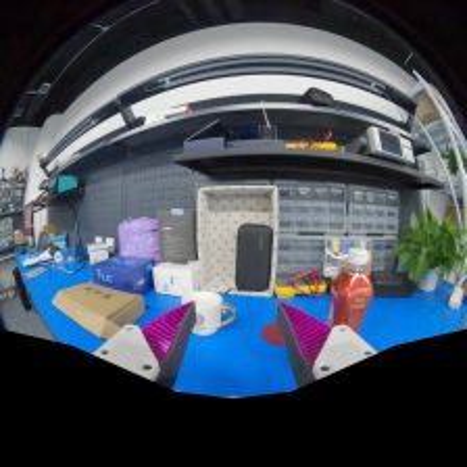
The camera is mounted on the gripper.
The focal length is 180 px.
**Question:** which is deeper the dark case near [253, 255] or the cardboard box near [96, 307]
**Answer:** dark case

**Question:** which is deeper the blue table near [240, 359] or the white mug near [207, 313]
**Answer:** white mug

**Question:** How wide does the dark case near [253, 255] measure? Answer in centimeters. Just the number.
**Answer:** 10.4

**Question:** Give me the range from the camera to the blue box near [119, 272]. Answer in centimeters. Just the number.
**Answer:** 46.7

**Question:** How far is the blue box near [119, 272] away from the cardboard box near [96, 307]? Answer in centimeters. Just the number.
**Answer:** 18.6

